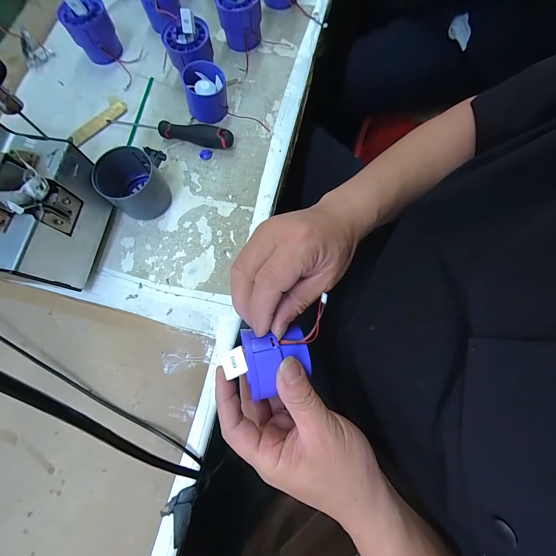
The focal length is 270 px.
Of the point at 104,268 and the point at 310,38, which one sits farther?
the point at 310,38

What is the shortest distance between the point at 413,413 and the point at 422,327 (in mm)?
77

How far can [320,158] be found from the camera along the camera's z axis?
492 millimetres

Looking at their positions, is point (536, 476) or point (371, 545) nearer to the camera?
point (536, 476)

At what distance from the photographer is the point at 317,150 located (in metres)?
0.48

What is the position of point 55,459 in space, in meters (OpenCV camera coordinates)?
(-0.206, 0.169, 0.247)

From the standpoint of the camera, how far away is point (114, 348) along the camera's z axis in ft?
0.88

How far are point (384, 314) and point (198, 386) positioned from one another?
0.629ft

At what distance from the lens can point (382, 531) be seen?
178 millimetres

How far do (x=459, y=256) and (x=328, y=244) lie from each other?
0.349 feet

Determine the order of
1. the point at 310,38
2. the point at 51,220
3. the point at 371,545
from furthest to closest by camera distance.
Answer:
1. the point at 310,38
2. the point at 51,220
3. the point at 371,545

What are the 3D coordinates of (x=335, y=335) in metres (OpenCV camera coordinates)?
(0.060, 0.061, 0.281)

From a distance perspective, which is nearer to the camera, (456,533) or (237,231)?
(456,533)

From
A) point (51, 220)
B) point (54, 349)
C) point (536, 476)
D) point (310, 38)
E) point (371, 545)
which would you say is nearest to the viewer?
point (536, 476)

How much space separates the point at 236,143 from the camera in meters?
0.33

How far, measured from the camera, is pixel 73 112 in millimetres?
354

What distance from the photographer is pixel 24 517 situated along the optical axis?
235 mm

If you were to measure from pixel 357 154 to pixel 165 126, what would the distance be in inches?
31.36

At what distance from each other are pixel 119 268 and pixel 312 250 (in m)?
0.23

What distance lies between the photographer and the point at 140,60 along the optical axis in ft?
1.20

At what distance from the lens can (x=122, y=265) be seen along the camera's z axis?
29.5 centimetres

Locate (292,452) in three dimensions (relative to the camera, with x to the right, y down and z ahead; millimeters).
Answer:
(10, 122, 186)

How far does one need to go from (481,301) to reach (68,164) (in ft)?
1.17
